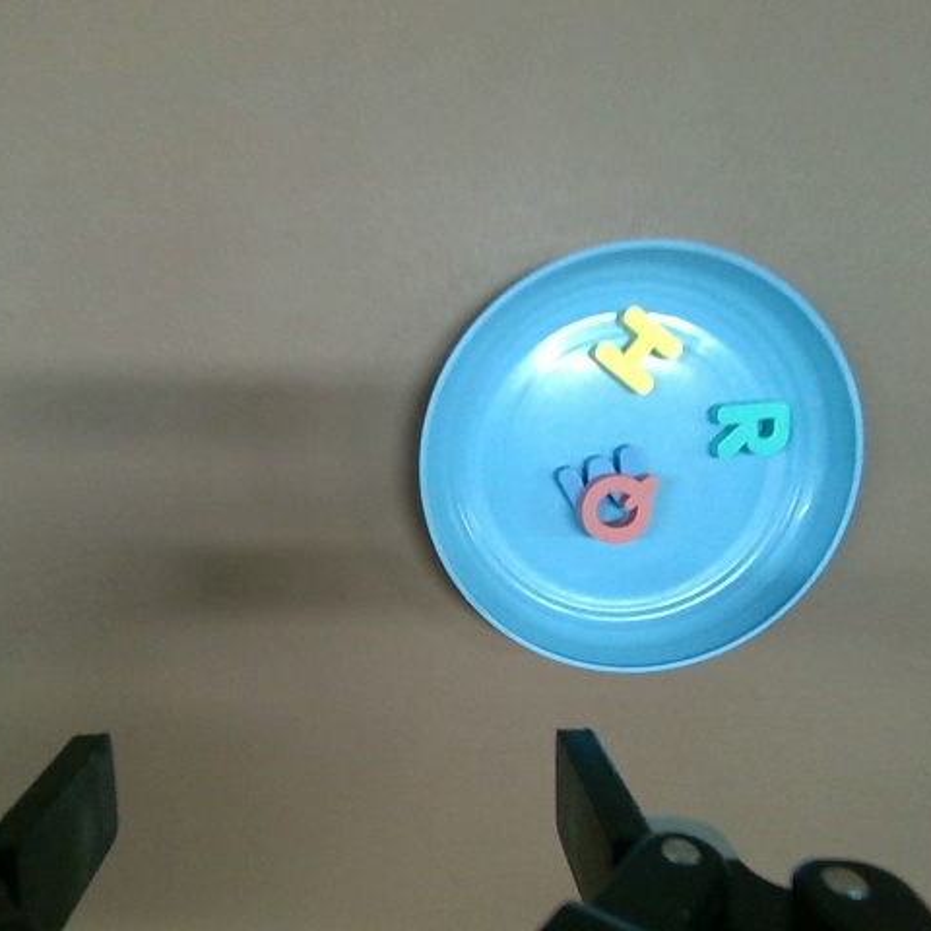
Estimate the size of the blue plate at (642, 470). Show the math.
Physical span ≈ 19.8 cm
Edge pixels: (419, 455), (862, 455)
Apparent span = 862 - 419 = 443 px
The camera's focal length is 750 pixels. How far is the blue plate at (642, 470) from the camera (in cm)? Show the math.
Depth = focal length * physical span / apparent span = 750 * 19.8 / 443 = 33.5 cm
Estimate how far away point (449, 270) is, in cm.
34.8
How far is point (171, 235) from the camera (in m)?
0.347
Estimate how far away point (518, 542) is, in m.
0.362
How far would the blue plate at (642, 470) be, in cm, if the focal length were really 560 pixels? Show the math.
Depth = focal length * physical span / apparent span = 560 * 19.8 / 443 = 25.0 cm
